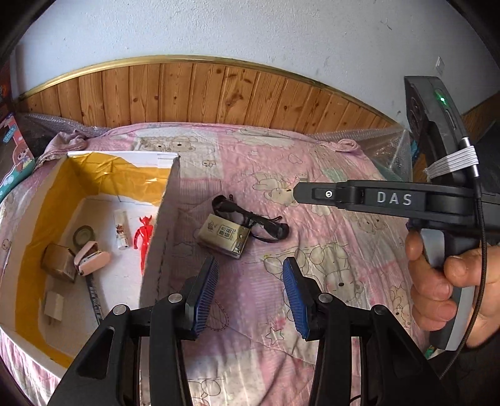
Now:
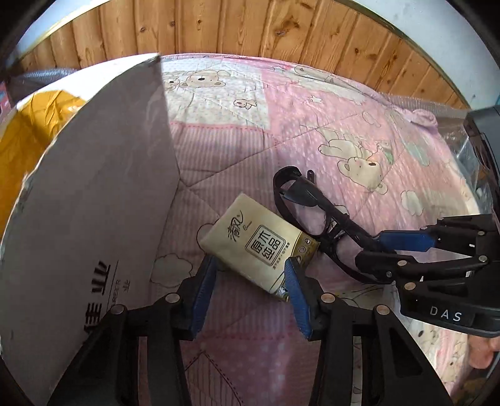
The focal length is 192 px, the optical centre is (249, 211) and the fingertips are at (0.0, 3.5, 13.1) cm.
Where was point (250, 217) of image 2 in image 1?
[216, 222]
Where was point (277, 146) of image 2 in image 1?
[228, 188]
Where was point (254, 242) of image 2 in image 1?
[220, 231]
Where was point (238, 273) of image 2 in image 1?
[214, 244]
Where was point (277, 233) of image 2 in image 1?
[230, 226]
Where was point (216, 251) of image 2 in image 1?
[203, 238]
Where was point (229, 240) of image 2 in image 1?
[209, 232]
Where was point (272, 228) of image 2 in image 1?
[227, 225]
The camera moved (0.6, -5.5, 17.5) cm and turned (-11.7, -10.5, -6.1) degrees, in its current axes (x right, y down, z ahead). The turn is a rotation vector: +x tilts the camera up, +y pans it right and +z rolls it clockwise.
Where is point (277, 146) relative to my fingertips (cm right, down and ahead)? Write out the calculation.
In image 1: (228, 188)
Lens distortion: small
With the camera's turn undone = (228, 188) rotated by (11.7, 10.5, 6.1) degrees = (268, 146)
Disparity in x = 268 - 277 = -9 px, too small to triangulate
Depth ≈ 21.1 cm
Right of the camera ≈ 3.1 cm
Down from the camera ≈ -7.5 cm
Offset = (right, down, depth) - fingertips = (3.1, -7.5, 21.1) - (0.0, 3.5, 13.1) = (3.1, -11.0, 8.0) cm
Would the fingertips close on that exact spot? no
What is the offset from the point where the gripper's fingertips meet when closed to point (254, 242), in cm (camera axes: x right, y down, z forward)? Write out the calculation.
In image 1: (220, 231)
Lens distortion: small
With the camera's turn undone = (220, 231) rotated by (11.7, 10.5, 6.1) degrees = (256, 190)
Disparity in y = 190 - 242 = -52 px
Pixels from centre = 190 - 211 = -21 px
Depth = (focal length · move down - pixels from centre · move ahead) / disparity = (192 · (-5.5) - (-21) · 17.5) / (-52) = (-1056 - (-367.5)) / (-52) = -688.5 / (-52) = 13.2 cm
Right of the camera = (x - centre x) · depth / focal length = (254 - 249) · 13.2 / 192 = 0.3 cm
Down from the camera = (y - centre y) · depth / focal length = (242 - 211) · 13.2 / 192 = 2.1 cm
Offset = (right, down, depth) - fingertips = (0.3, 2.1, 13.2) - (0.0, 3.5, 13.1) = (0.3, -1.4, 0.1) cm
Would the fingertips close on that exact spot? maybe
